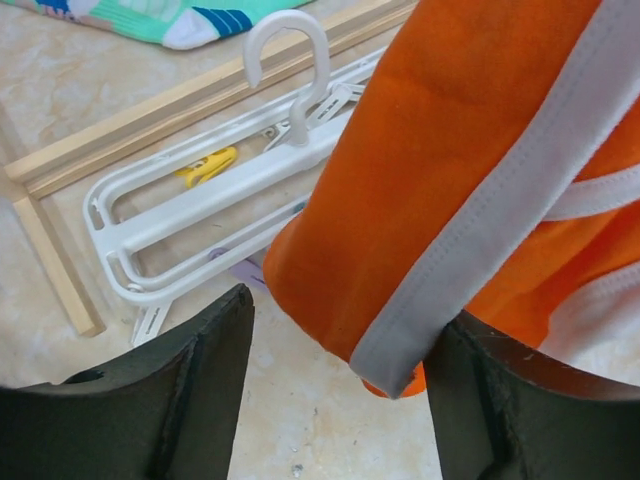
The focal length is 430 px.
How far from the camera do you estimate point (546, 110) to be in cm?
9.0

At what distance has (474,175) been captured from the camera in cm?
10.4

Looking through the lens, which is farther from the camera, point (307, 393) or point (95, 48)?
point (95, 48)

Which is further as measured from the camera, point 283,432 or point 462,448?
point 283,432

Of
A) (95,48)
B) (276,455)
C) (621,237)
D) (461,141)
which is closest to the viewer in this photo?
(461,141)

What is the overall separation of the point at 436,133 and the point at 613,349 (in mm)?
365

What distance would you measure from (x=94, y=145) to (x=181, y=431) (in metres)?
0.34

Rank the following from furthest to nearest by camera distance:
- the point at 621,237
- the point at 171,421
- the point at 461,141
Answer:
1. the point at 621,237
2. the point at 461,141
3. the point at 171,421

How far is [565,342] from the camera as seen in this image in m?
0.15

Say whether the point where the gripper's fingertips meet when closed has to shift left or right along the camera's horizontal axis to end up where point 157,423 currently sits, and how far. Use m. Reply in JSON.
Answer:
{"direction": "left", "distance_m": 0.031}

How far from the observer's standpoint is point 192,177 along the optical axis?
1.208ft

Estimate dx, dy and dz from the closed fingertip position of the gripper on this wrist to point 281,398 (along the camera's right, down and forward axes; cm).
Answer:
(-3.5, 10.4, 18.8)

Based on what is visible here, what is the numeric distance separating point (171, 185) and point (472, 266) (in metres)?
0.34

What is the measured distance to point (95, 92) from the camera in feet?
1.36

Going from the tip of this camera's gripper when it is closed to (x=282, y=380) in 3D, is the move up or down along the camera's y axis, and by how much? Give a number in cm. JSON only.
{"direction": "down", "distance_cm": 9.1}

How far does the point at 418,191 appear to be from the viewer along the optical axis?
11.3 cm

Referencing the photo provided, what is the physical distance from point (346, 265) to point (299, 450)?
249mm

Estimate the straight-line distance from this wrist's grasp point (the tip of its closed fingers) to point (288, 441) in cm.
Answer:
22.4

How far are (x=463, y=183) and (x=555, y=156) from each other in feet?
0.07

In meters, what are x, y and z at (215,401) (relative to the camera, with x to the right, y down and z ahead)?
(-0.024, 0.038, 0.101)

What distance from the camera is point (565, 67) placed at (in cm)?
8.6

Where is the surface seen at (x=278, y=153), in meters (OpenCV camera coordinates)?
(-0.034, -0.072, 0.360)

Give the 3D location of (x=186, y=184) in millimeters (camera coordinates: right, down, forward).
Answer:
(-119, -50, 389)

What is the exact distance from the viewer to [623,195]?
117mm

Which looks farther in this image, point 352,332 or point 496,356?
point 352,332

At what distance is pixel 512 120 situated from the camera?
98 millimetres

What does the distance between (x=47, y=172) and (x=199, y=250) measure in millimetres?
135
